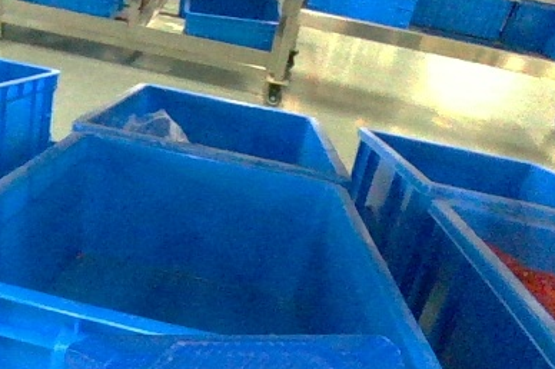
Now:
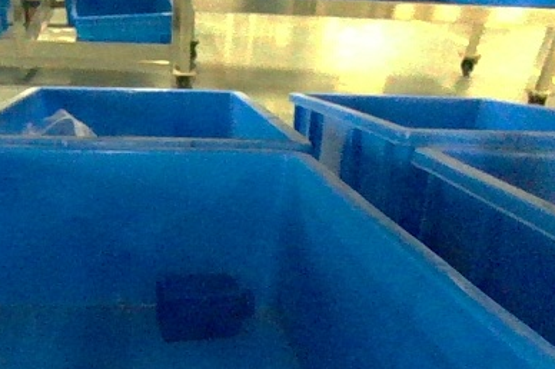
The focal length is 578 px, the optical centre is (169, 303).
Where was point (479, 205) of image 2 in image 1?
[457, 251]
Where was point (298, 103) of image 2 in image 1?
[362, 139]
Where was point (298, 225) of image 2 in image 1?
[322, 240]
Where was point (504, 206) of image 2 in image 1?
[467, 255]
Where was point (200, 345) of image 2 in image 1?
[231, 314]
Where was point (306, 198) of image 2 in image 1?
[332, 221]
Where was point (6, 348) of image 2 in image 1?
[89, 286]
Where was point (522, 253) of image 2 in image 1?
[473, 291]
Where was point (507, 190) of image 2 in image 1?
[473, 244]
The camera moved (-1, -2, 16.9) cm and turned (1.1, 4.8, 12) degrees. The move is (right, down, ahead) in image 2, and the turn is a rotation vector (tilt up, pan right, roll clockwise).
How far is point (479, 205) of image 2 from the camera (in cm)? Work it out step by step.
Same point in image 1: (457, 251)
Lens distortion: small
Without the rotation = (457, 251) rotated by (-1.1, -4.8, -12) degrees = (384, 212)
Parallax in x = 384 - 479 = -95 px
Pixels from centre = 384 - 169 = 215 px
Depth = (focal length * move right - pixels from centre * move ahead) / parallax = (578 * (-1) - 215 * 16.9) / (-95) = (-578 - 3633.5) / (-95) = -4211.5 / (-95) = 44.3 cm
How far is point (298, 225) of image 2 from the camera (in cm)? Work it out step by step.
Same point in image 1: (322, 240)
Lens distortion: small
Without the rotation = (322, 240) rotated by (-1.1, -4.8, -12) degrees = (256, 227)
Parallax in x = 256 - 298 = -42 px
Pixels from centre = 256 - 169 = 87 px
Depth = (focal length * move right - pixels from centre * move ahead) / parallax = (578 * (-1) - 87 * 16.9) / (-42) = (-578 - 1470.3) / (-42) = -2048.3 / (-42) = 48.8 cm
